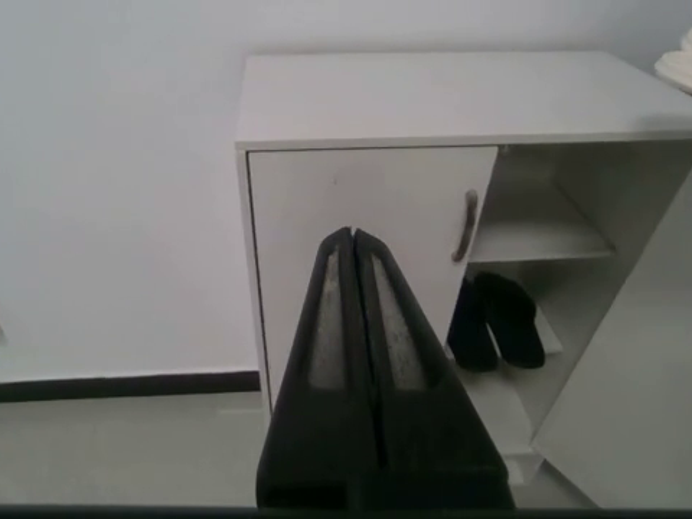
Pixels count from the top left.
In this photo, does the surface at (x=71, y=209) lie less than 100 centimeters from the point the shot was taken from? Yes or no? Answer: yes
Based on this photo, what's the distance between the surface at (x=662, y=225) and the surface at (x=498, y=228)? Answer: About 18.7 centimeters.
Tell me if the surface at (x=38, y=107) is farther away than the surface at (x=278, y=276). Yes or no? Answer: yes
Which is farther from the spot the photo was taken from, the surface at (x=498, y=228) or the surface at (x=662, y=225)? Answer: The surface at (x=498, y=228) is deeper.
